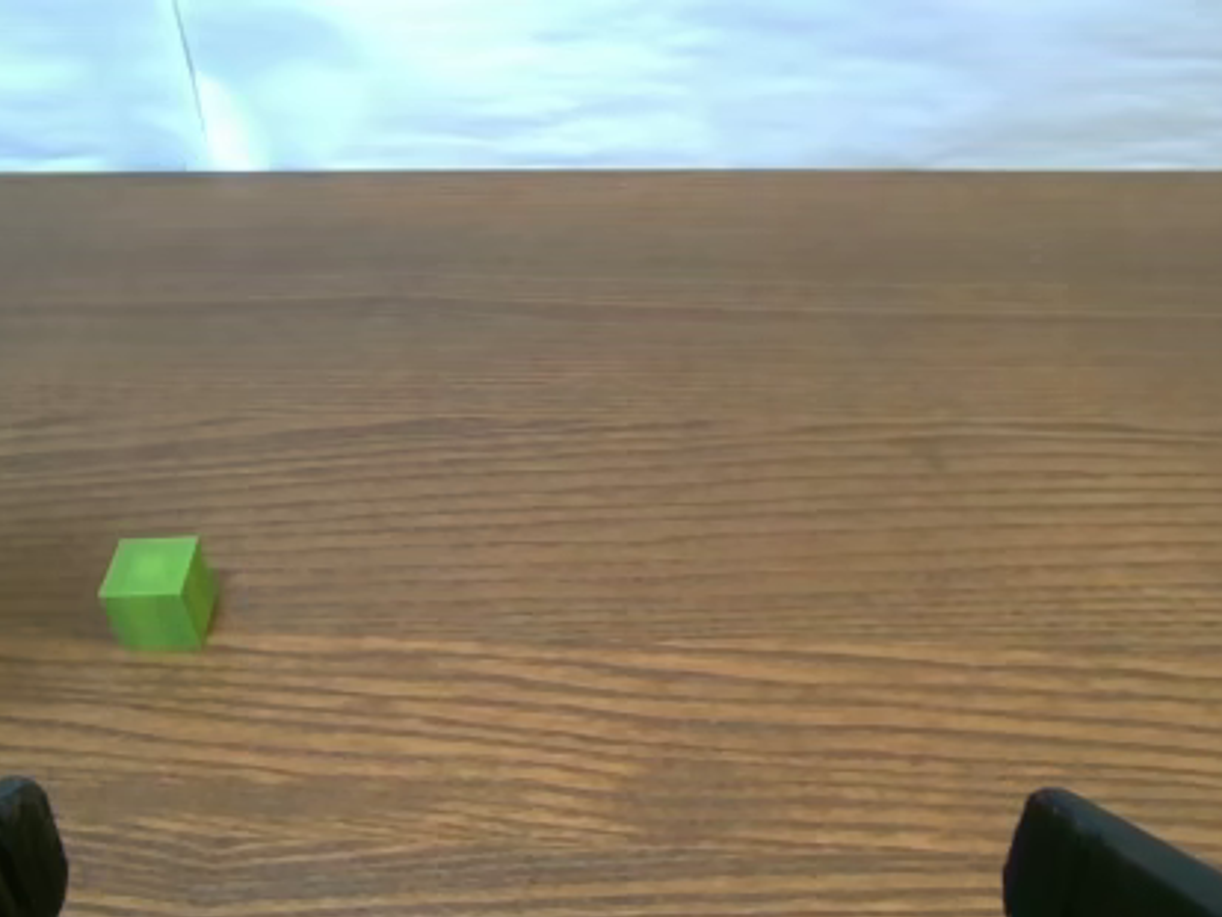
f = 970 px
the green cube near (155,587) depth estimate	309 mm
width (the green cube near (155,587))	37 mm
